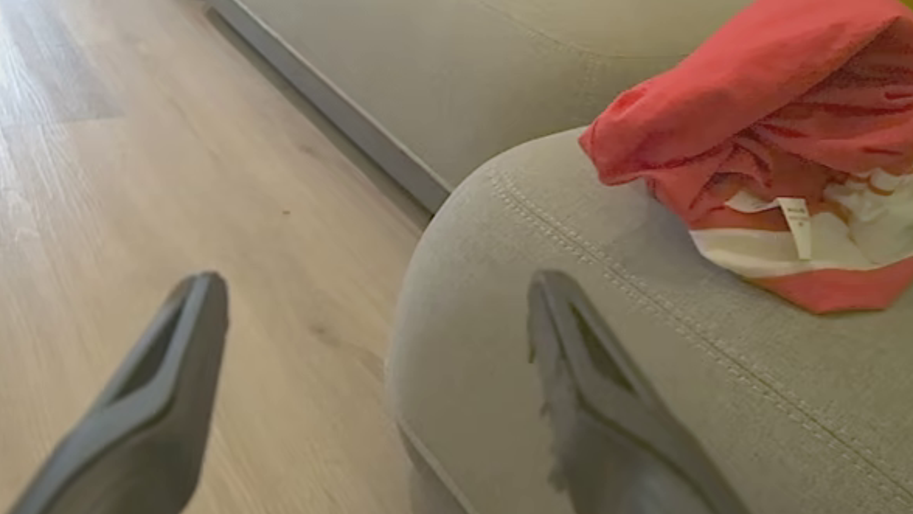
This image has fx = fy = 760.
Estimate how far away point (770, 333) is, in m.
0.388
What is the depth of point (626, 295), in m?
0.430
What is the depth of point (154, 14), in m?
1.623
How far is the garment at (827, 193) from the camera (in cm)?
40.2
